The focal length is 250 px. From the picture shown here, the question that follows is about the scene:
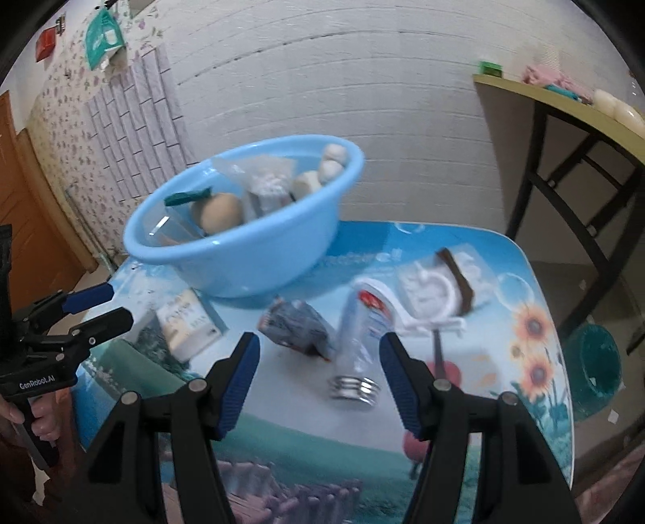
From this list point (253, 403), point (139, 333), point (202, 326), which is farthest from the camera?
point (139, 333)

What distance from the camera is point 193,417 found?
5.7cm

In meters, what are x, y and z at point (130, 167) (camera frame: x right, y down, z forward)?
(-0.846, -0.468, 0.792)

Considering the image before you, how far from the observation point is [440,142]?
0.572m

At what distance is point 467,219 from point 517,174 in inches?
9.65

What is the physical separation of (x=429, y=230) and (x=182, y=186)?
0.321 m

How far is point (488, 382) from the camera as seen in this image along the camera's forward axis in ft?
0.442

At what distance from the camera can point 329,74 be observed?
49.8 cm

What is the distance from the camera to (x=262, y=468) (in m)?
0.119

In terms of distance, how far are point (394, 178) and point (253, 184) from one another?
619mm

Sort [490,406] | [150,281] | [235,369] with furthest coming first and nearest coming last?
[150,281] > [235,369] > [490,406]

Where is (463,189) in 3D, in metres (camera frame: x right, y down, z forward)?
(0.453, -0.259, 0.654)

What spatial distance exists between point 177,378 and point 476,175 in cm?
83.8

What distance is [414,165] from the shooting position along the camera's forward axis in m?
0.645

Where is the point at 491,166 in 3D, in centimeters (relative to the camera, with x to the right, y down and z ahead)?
(52.0, -32.1, 56.8)

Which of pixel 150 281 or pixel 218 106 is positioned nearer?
pixel 150 281

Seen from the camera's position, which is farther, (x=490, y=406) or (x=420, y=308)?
(x=420, y=308)

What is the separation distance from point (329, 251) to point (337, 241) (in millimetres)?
18

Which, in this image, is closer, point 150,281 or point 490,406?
point 490,406

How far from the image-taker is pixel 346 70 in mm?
482

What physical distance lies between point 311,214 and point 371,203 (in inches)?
26.63

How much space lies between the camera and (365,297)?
16.2cm

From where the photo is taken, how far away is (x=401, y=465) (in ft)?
0.361
